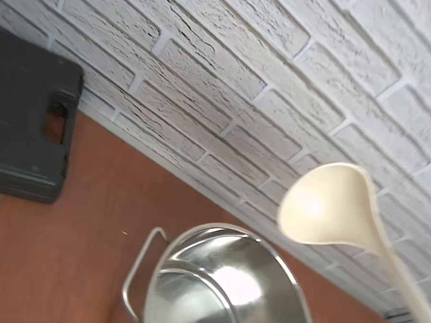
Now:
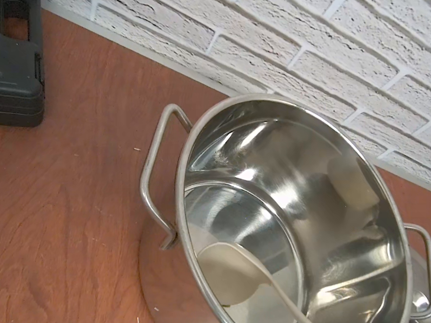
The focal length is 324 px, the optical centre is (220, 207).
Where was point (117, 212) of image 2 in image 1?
[97, 284]
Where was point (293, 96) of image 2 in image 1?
[260, 207]
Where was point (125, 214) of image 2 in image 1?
[103, 287]
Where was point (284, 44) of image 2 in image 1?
[256, 172]
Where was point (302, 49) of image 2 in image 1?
[270, 179]
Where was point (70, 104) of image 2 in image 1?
[80, 188]
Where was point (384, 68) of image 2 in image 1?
hidden
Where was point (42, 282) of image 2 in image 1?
out of view
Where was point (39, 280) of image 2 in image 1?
out of view
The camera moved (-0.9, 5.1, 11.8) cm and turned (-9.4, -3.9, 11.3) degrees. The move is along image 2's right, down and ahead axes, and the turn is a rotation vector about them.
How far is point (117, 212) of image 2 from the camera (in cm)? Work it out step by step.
In image 1: (97, 284)
Lens distortion: small, but non-square pixels can throw off triangulation
Depth ≈ 39.6 cm
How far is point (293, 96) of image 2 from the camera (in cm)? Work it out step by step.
In image 1: (260, 207)
Lens distortion: small, but non-square pixels can throw off triangulation
Depth ≈ 59.1 cm
